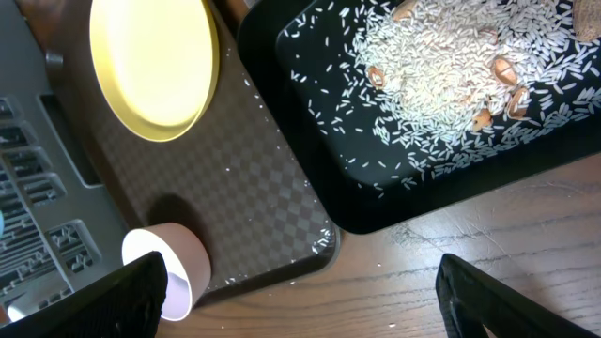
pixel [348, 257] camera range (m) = 0.283
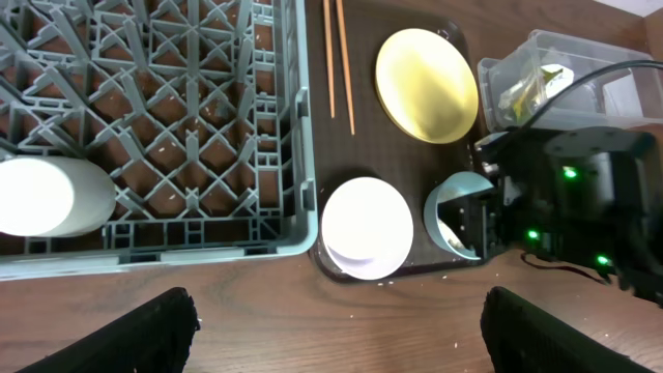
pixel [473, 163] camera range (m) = 0.535
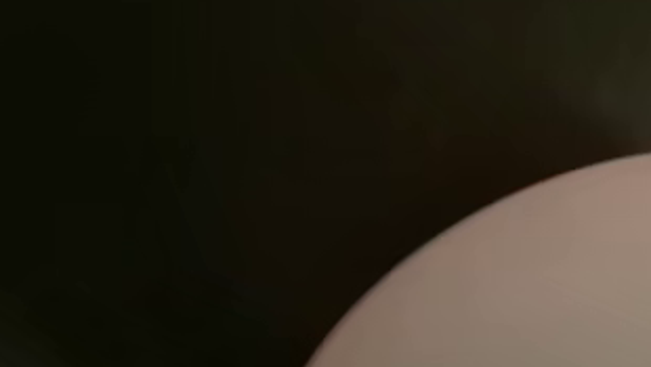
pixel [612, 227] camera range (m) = 0.076
